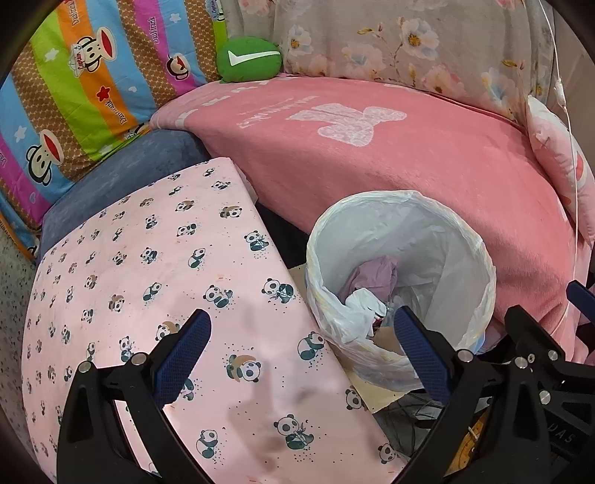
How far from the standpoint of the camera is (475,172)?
0.313m

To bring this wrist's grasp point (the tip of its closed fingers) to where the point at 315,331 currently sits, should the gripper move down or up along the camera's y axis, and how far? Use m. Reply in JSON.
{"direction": "down", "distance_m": 0.051}

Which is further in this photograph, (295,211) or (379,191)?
(295,211)

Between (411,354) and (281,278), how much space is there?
7.25 inches

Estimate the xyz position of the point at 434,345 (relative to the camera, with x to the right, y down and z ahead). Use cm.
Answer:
(5.1, 4.0, 7.3)

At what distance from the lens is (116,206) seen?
1.294 feet

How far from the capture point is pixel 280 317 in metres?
0.225

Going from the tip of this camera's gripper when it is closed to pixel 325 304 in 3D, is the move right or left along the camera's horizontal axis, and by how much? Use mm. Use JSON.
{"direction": "right", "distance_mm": 22}

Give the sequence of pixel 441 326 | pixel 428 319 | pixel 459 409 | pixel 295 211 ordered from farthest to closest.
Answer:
pixel 295 211, pixel 428 319, pixel 441 326, pixel 459 409

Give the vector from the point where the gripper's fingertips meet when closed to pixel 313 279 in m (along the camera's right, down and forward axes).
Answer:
(0.011, 0.001, 0.102)

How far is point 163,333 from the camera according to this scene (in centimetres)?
21.4

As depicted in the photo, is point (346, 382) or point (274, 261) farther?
point (274, 261)

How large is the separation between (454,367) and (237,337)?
0.657 feet

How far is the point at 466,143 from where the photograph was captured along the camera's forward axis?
0.379 m

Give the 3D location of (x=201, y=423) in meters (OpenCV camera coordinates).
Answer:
(-0.096, 0.170, 0.152)

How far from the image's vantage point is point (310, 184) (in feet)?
1.443

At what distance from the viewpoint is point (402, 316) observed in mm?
100

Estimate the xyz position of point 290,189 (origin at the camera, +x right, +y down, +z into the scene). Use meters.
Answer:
(-0.026, -0.118, 0.489)

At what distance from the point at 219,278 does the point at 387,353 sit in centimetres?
20.1

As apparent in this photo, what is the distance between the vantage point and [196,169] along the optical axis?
445mm

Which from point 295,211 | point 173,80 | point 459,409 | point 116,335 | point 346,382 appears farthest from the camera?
point 173,80

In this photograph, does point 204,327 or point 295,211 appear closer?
point 204,327

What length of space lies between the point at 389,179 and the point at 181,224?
33.6 centimetres

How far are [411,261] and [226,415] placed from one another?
0.370 metres

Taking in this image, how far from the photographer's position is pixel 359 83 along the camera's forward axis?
0.728m

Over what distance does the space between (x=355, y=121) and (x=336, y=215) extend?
27.7cm

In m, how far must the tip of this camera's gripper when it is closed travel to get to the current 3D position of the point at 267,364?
0.106
